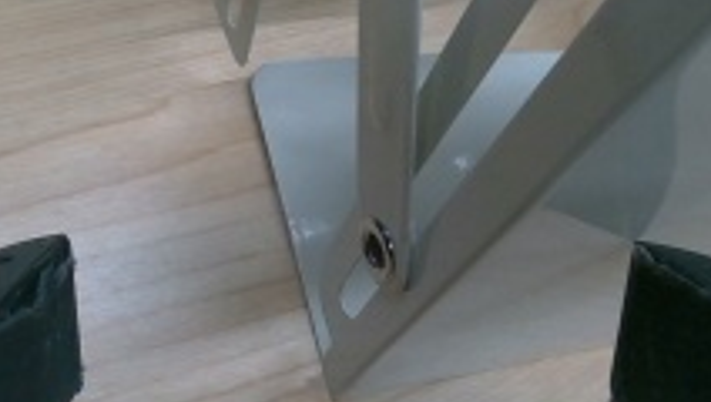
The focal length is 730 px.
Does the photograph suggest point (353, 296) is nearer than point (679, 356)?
No

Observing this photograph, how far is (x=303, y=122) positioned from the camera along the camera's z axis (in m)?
0.175

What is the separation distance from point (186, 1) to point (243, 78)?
2.7 centimetres

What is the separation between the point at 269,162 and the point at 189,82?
0.093ft

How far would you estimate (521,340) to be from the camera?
136 millimetres

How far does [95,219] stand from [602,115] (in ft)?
0.361

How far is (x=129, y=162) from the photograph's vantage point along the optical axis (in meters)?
0.158

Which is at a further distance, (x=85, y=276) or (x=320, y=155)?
(x=320, y=155)

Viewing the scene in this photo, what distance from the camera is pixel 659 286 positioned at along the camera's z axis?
0.086 m

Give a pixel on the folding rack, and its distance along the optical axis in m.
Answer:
(404, 88), 0.079 m

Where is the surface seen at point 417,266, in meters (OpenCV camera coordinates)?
(0.008, 0.009, 0.099)

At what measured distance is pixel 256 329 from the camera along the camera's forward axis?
14.7cm

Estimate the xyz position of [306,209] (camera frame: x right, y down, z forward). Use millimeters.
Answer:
(-11, 2, 163)

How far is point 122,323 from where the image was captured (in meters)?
0.139

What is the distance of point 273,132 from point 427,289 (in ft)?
0.274

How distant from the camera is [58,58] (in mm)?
165

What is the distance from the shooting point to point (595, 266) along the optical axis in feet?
0.329

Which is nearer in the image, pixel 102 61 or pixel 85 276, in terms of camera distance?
pixel 85 276
